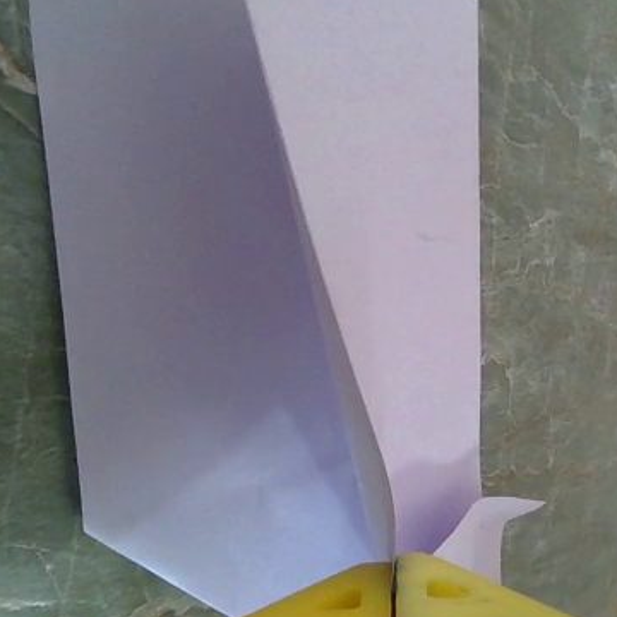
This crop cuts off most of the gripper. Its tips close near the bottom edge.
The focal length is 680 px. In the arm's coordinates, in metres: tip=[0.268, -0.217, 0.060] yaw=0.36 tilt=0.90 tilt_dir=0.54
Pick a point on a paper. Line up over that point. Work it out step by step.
Paper: pixel (259, 91)
Spot straight below the gripper: (208, 486)
Gap right in the image ≈ 0.020 m
Gap up in the image ≈ 0.067 m
Image right, in the arm's axes = (cos(yaw), sin(yaw)) = (cos(0.36), sin(0.36)) = (0.936, 0.352)
Image up, in the arm's axes = (-sin(yaw), cos(yaw)) = (-0.352, 0.936)
Move = gap right * image right + gap up * image up = 0.020 * (0.936, 0.352) + 0.067 * (-0.352, 0.936) = (-0.005, 0.070) m
Goal = tip + move = (0.268, -0.217) + (-0.005, 0.070) = (0.263, -0.147) m
Length of the move = sqrt((-0.005)^2 + 0.070^2) = 0.070 m
Lined up before the move (within 0.02 m)? 0.070 >= 0.02, so no
